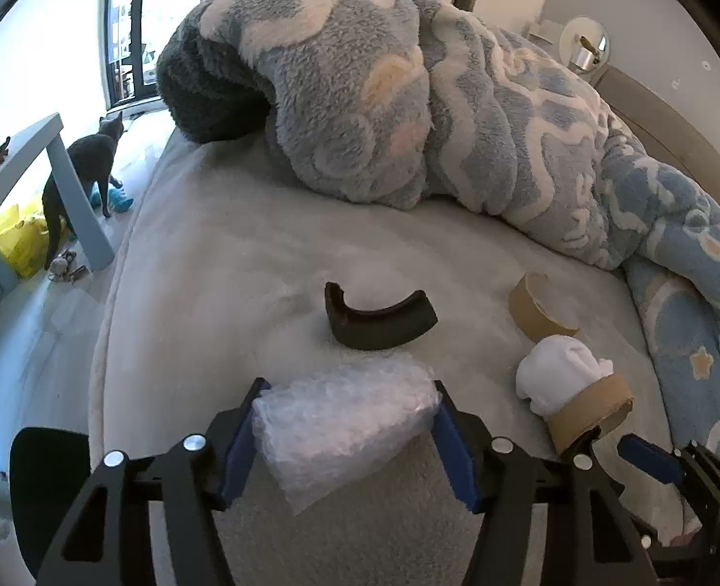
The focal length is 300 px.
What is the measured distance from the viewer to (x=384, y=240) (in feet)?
0.636

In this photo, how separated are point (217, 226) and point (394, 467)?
156 mm

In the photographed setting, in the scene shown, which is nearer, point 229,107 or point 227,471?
point 227,471

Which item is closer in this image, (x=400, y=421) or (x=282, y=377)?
(x=400, y=421)

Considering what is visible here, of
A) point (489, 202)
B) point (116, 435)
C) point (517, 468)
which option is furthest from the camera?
point (489, 202)

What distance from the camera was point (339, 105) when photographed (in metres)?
0.132

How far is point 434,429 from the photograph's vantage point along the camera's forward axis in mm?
99

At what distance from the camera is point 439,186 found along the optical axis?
0.742ft

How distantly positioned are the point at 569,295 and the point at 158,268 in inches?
12.34

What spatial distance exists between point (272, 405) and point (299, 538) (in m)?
0.051

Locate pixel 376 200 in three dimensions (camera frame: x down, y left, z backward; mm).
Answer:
(-68, -13, -214)

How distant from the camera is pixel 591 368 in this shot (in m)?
0.111

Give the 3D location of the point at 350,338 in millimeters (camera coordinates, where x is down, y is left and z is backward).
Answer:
(19, 4, -127)

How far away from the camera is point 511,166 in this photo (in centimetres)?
19.1

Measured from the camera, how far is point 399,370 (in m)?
0.104

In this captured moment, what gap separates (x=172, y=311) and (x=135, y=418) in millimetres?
54

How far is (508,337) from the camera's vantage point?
0.551ft

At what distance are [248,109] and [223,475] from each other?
23.2cm

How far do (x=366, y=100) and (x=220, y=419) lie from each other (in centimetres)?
15.7

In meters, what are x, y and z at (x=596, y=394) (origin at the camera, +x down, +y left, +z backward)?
(0.046, -0.113, -0.103)

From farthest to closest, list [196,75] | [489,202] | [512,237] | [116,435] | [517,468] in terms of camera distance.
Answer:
[512,237]
[489,202]
[196,75]
[116,435]
[517,468]

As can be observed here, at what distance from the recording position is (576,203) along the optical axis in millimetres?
214

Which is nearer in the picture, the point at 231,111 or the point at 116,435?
the point at 116,435
